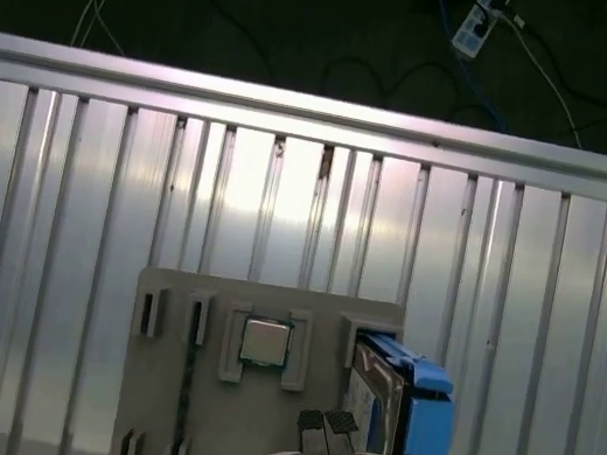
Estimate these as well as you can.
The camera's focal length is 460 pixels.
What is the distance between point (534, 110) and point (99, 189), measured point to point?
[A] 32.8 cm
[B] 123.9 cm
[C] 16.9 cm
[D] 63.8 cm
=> B
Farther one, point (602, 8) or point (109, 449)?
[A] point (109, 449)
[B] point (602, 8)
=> B
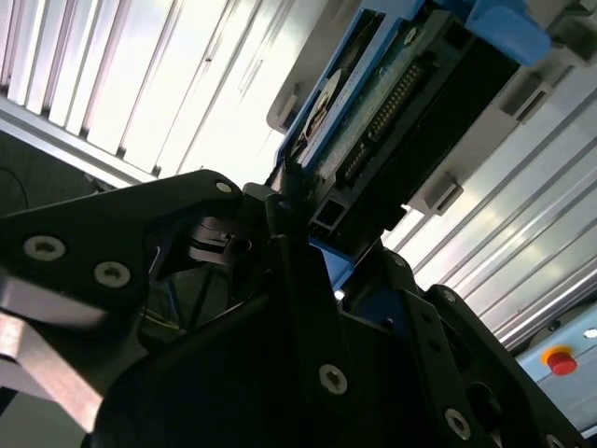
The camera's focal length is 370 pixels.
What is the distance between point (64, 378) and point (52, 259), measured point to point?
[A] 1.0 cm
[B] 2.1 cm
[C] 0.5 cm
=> B
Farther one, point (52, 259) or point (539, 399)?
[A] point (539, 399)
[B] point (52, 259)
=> A
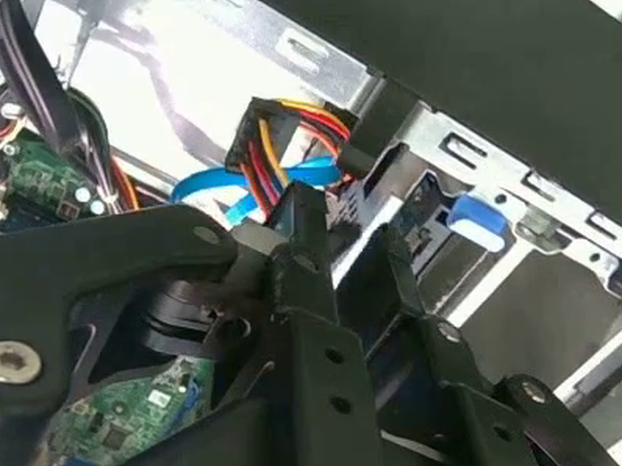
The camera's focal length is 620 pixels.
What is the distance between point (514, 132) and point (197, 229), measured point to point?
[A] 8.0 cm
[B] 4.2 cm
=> A
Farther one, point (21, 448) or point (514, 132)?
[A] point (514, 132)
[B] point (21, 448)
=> A
